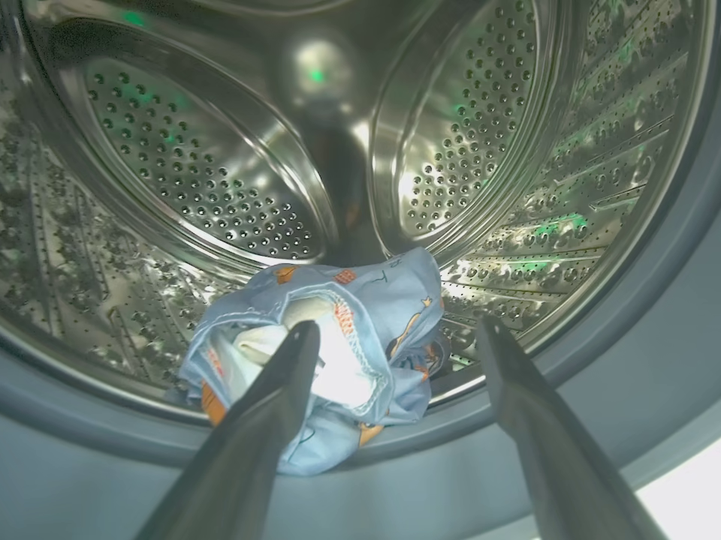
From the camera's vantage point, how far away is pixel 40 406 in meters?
0.159

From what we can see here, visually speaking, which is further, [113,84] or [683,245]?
[113,84]

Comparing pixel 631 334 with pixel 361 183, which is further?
pixel 361 183

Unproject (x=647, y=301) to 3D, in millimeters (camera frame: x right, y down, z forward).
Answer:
(123, 13, 140)

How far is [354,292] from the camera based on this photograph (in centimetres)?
17.8

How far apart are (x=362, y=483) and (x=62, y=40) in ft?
1.446

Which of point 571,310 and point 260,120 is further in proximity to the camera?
point 260,120

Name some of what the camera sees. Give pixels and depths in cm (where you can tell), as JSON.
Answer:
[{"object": "clothes", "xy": [333, 337], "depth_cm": 16.6}, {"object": "steel drum", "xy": [212, 172]}]

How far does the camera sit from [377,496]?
0.172m

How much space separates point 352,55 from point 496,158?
0.599 ft

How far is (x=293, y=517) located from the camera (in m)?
0.167

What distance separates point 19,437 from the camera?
0.477ft

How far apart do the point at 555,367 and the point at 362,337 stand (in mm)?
99

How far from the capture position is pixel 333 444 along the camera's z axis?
19.3cm

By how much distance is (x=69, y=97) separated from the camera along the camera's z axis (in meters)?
0.369

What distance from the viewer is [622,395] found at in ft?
0.445

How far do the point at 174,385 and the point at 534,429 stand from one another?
19.1 centimetres

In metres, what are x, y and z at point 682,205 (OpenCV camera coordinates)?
(0.129, -0.026, 0.129)
